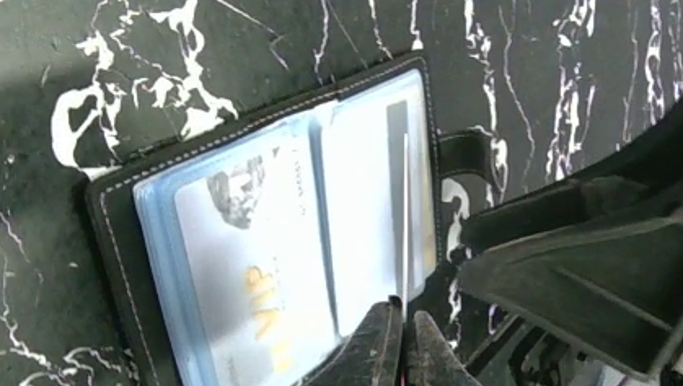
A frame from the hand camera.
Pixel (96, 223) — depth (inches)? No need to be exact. About 8 inches.
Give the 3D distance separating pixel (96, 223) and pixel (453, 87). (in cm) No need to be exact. Just about 18 centimeters.
